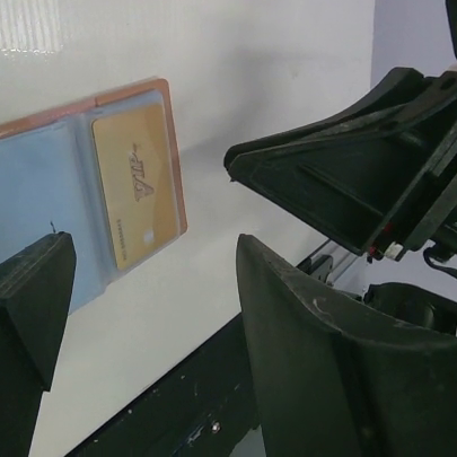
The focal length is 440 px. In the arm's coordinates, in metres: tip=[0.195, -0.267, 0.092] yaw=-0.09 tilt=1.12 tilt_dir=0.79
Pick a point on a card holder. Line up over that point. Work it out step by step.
Card holder: pixel (17, 187)
Spot straight below the gripper: (17, 211)
Offset right in the image ≈ 0.001 m
Offset up in the image ≈ 0.011 m
Image right, in the arm's axes = (cos(yaw), sin(yaw)) = (cos(-0.09), sin(-0.09)) = (0.996, -0.090)
Image up, in the arm's axes = (-sin(yaw), cos(yaw)) = (0.090, 0.996)
Move = offset right × image right + offset up × image up = 0.001 × (0.996, -0.090) + 0.011 × (0.090, 0.996) = (0.002, 0.011) m
Goal = tip + move = (0.195, -0.267) + (0.002, 0.011) = (0.197, -0.256) m
Distance to move = √(0.002² + 0.011²) = 0.011 m
Lined up to begin with (within 0.02 m)? 0.011 < 0.02, so yes
